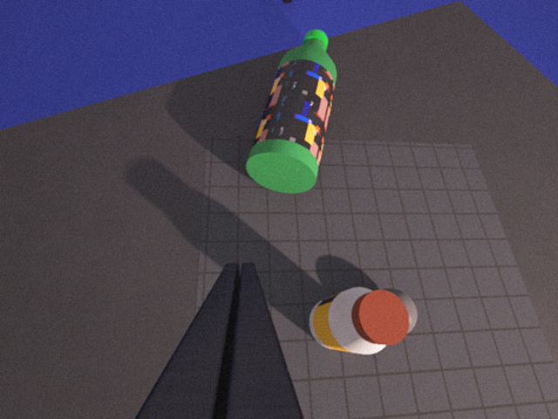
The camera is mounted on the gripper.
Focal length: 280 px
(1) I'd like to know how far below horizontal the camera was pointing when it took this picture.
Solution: around 65 degrees
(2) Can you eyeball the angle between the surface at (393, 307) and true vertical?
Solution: around 90 degrees
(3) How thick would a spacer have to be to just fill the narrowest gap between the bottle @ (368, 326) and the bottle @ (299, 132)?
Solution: around 10.4 cm
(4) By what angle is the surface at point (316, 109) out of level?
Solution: around 33 degrees
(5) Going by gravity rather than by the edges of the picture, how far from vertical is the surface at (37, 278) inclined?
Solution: around 90 degrees
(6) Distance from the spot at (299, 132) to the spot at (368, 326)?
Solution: around 16.9 cm
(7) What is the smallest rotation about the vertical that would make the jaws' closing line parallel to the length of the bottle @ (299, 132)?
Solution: around 75 degrees
